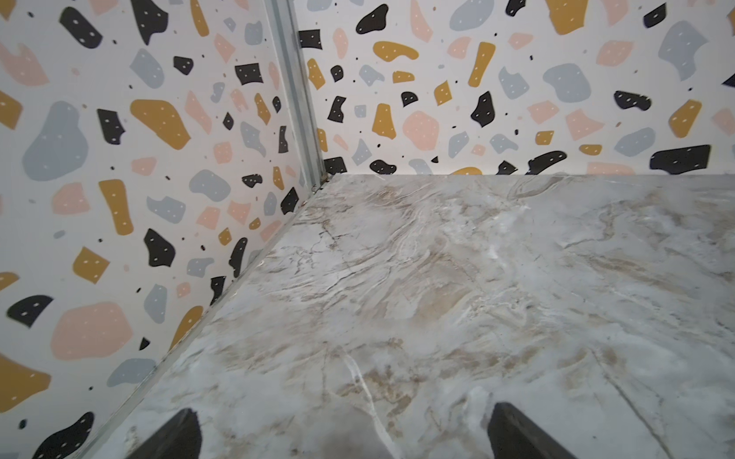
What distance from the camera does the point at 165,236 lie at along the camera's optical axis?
1.019ft

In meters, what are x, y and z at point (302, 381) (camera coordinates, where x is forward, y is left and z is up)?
(0.219, 0.051, -0.111)

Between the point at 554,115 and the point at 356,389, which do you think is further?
the point at 554,115

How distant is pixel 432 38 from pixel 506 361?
0.404 meters

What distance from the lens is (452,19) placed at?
0.428 metres

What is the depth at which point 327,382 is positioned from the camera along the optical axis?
0.216m

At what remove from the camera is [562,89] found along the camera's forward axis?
1.418 ft

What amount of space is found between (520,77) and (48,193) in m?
0.533

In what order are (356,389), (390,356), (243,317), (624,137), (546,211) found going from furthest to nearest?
(624,137) → (546,211) → (243,317) → (390,356) → (356,389)

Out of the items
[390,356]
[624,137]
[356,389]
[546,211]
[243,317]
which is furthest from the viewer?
[624,137]

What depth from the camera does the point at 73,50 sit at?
24.1cm

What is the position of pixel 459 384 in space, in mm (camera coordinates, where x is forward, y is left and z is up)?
(207, -64, -103)

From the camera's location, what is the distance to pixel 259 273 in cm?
33.4

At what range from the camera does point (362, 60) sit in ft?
1.579

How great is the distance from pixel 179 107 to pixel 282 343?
27.2 cm

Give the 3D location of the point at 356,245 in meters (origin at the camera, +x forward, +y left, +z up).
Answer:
(0.360, 0.014, -0.020)

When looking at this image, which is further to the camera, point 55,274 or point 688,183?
point 688,183

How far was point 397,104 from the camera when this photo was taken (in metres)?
0.497

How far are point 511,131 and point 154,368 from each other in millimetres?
550

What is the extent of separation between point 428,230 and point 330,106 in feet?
0.957

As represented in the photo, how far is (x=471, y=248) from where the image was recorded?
332 mm

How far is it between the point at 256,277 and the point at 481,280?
24.0cm

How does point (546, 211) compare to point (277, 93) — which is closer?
point (546, 211)
